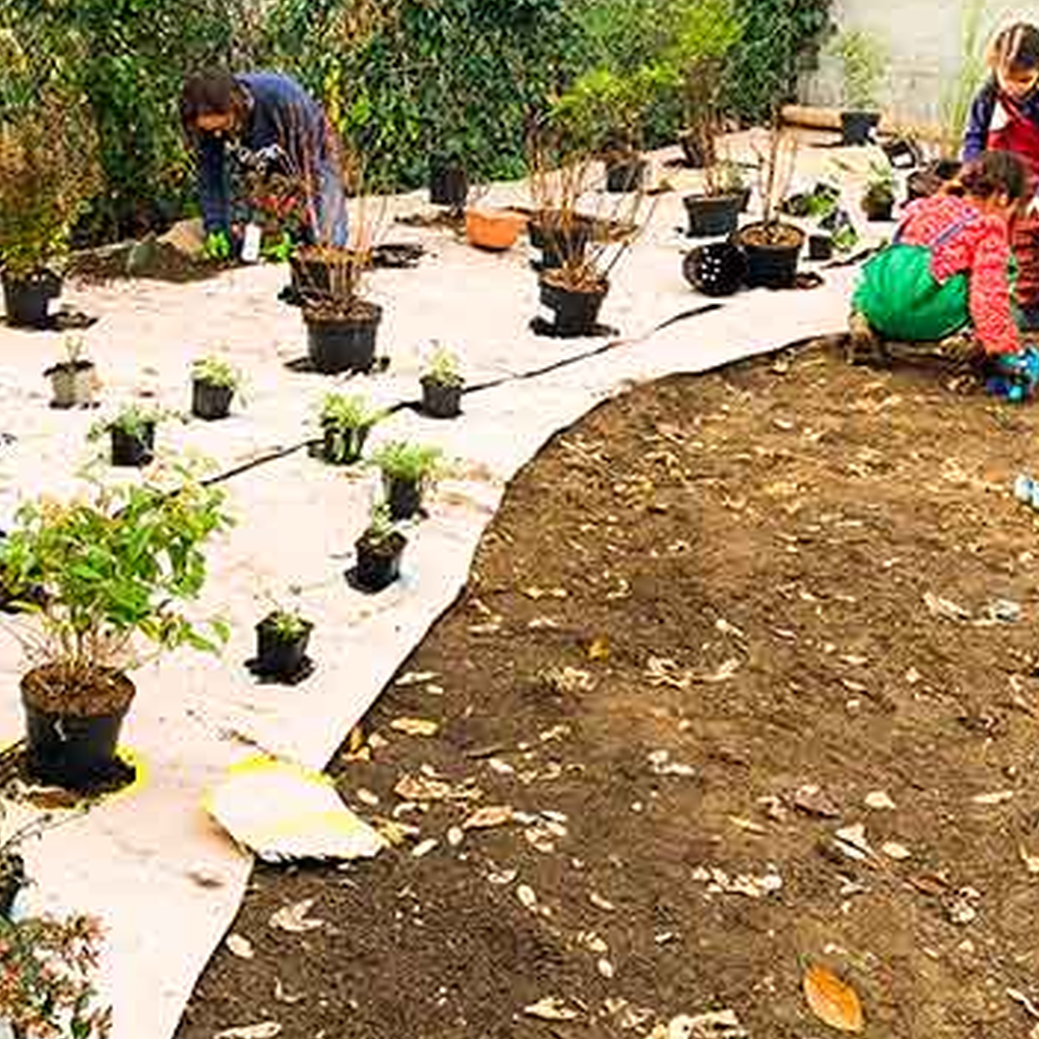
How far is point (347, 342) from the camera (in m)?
6.316
